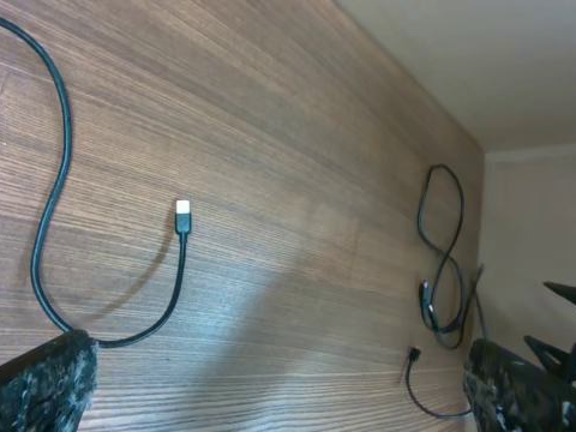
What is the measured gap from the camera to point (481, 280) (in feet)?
2.896

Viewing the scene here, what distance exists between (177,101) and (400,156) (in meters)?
0.413

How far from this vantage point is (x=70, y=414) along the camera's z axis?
8.5 centimetres

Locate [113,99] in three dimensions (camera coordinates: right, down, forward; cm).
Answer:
(-15.0, -10.0, 33.1)

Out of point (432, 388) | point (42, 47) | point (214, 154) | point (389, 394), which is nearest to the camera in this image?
point (42, 47)

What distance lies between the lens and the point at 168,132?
36.6 cm

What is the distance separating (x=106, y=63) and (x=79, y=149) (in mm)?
79

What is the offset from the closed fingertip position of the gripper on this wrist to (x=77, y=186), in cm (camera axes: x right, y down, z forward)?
(-16.7, -5.8, 21.4)

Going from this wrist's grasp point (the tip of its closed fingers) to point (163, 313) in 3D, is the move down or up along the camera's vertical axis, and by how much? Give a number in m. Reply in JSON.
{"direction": "down", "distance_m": 0.057}

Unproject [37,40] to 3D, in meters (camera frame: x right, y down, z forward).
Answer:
(-0.190, -0.134, 0.292)

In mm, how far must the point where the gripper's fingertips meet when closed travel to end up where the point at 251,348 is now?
355

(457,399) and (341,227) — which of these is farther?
(457,399)

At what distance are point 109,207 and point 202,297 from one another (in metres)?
0.125

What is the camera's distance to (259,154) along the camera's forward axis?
1.457 ft

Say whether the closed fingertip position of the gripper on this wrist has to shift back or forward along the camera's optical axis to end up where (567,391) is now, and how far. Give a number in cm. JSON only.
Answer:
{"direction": "back", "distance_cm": 2.8}

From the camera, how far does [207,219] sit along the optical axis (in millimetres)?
393

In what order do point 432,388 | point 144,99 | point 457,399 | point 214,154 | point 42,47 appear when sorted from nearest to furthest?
1. point 42,47
2. point 144,99
3. point 214,154
4. point 432,388
5. point 457,399

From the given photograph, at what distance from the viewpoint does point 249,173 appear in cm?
43.2

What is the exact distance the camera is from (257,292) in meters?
0.436

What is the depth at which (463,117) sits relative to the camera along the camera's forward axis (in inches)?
31.48

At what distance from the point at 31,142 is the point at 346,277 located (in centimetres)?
40.5

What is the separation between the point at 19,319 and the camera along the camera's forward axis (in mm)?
280

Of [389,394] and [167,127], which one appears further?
[389,394]

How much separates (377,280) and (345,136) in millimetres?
227

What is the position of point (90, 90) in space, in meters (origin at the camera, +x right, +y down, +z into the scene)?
(-0.163, -0.103, 0.318)

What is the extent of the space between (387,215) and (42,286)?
486 millimetres

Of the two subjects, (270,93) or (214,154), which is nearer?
(214,154)
